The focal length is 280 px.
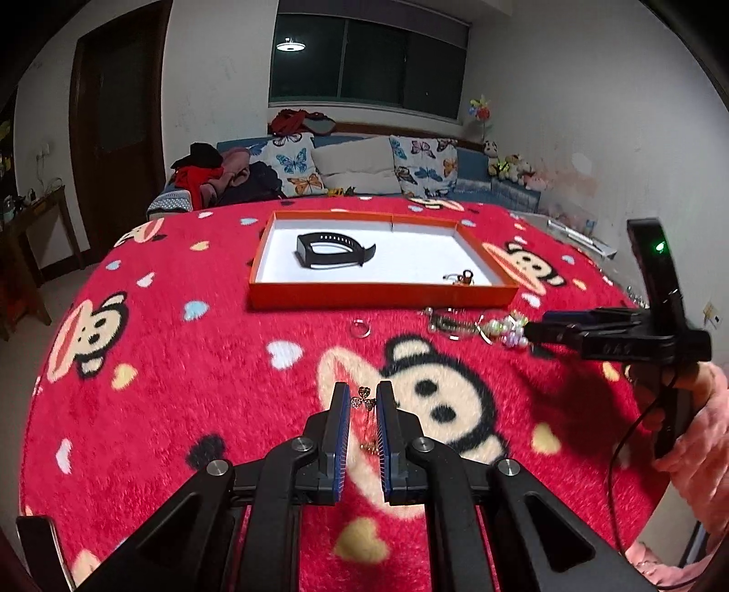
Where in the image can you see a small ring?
[361,328]

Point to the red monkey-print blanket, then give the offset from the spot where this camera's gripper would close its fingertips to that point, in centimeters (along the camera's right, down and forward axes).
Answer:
(182, 364), offset (-15.7, 0.7, 7.1)

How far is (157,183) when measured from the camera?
1.46 m

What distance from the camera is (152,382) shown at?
0.18 metres

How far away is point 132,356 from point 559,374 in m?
0.42

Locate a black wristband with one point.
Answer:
(331, 251)

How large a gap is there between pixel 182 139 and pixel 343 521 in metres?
2.22

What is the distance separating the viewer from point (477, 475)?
2.47 inches

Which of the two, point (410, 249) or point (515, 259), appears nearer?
point (410, 249)

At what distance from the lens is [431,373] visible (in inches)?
8.90

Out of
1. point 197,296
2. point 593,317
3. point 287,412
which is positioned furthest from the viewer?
point 197,296

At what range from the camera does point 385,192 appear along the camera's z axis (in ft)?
5.77

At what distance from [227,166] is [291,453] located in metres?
1.67

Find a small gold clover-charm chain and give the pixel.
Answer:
[365, 401]

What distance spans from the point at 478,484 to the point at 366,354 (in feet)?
0.59

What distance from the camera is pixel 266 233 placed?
1.102ft

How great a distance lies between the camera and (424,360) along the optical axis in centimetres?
23.7

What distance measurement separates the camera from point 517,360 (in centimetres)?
24.7

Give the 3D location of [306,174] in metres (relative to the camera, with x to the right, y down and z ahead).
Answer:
(-0.373, -0.904, 1.592)

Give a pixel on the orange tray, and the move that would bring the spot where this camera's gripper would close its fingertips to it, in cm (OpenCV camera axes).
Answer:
(383, 292), offset (1.8, -5.9, 14.2)

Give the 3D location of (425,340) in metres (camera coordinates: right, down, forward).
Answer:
(0.056, 0.022, 0.256)

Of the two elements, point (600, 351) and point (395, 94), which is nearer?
point (600, 351)
